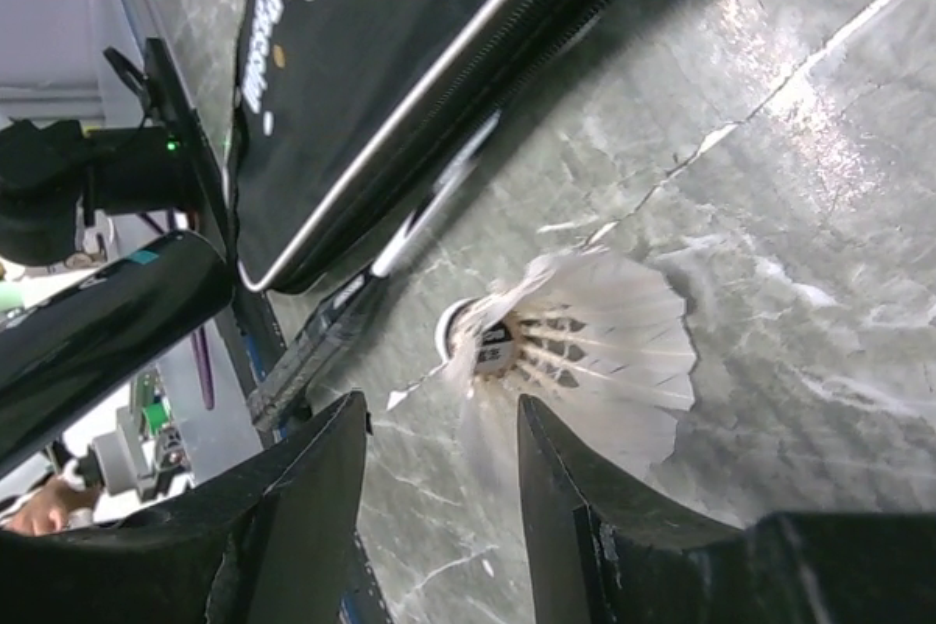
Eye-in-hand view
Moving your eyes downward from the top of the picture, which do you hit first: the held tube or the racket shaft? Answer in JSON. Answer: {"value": "the racket shaft"}
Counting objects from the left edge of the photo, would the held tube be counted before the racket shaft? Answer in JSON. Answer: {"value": "yes"}
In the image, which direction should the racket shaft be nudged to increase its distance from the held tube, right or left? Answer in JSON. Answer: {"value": "right"}
